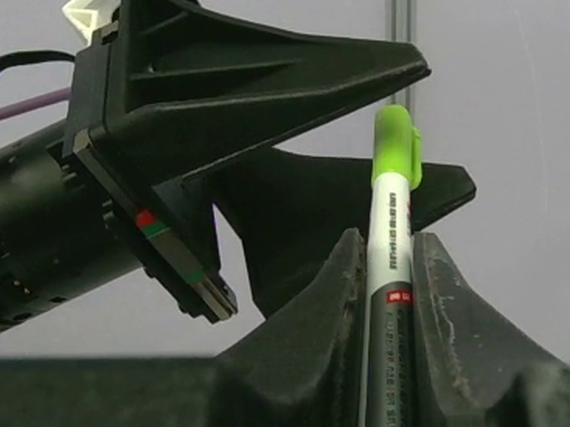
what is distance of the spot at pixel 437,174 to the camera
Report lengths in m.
About 0.214 m
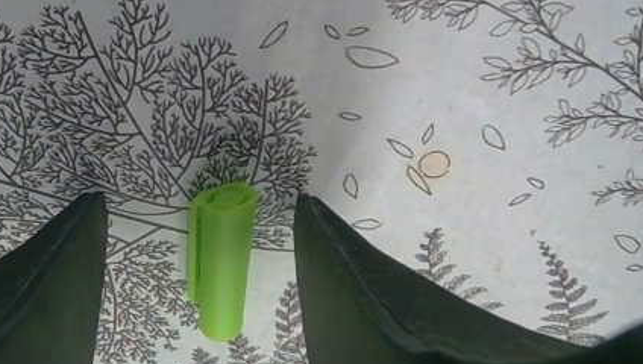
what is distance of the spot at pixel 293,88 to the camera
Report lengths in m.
About 0.138 m
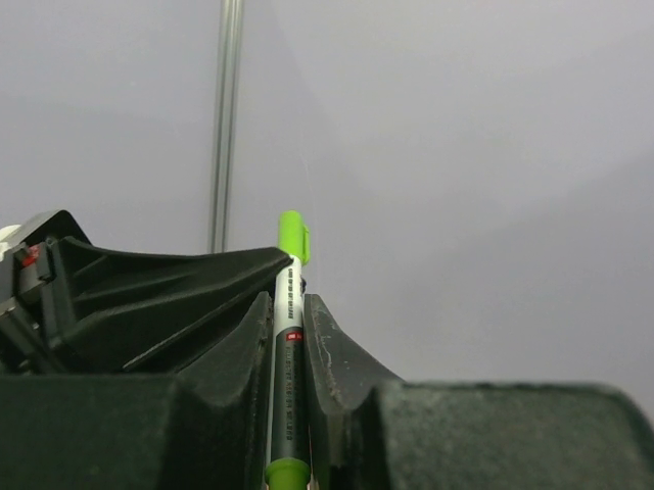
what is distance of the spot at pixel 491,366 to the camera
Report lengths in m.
About 0.716 m
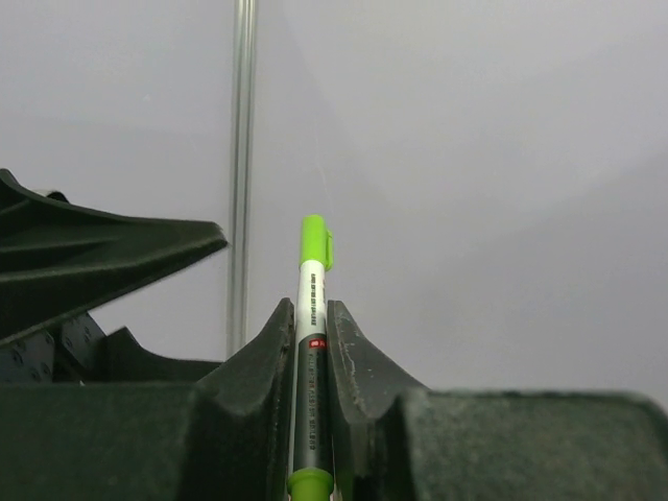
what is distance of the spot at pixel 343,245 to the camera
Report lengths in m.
About 0.818 m
